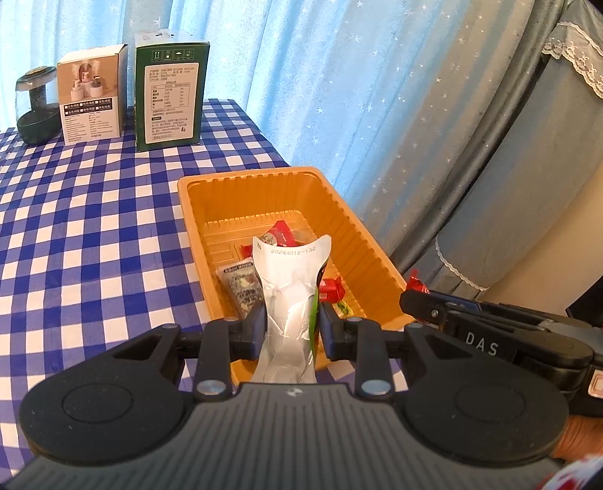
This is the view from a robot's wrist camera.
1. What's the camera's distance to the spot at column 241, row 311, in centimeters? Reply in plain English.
Relative to the camera, the spot at column 241, row 311 sits at a depth of 28.7 cm.
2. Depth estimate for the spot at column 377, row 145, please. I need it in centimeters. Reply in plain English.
The spot at column 377, row 145 is at a depth of 100.5 cm.
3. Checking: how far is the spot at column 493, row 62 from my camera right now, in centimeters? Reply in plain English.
Along the camera's viewing axis, the spot at column 493, row 62 is 65.9 cm out.
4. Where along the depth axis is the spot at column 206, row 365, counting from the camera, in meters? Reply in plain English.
The camera is separated from the spot at column 206, row 365 by 0.068 m.
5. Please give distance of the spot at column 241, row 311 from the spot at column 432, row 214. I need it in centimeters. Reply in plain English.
The spot at column 432, row 214 lies at a distance from the spot at column 241, row 311 of about 114.5 cm.
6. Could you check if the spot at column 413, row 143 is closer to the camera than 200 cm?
Yes.
